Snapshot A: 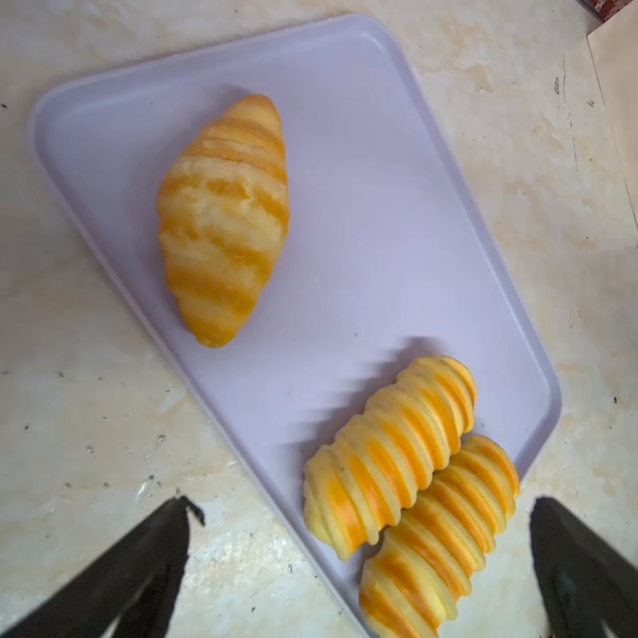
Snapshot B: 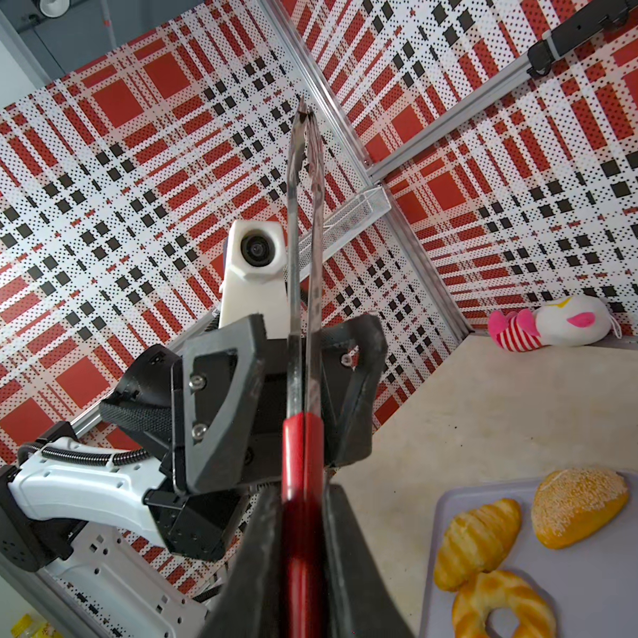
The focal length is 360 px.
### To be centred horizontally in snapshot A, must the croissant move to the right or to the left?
right

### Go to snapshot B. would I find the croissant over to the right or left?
right

